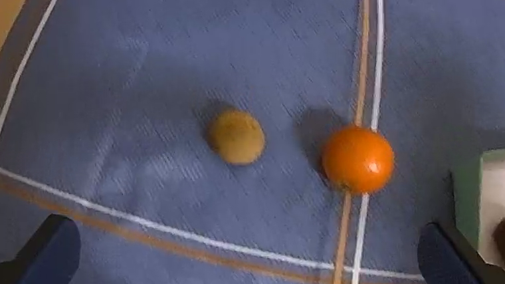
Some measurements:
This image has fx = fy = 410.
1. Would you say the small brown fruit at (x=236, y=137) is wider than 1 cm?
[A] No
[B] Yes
[B] Yes
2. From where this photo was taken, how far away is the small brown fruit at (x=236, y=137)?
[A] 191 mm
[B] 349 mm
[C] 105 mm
[A] 191 mm
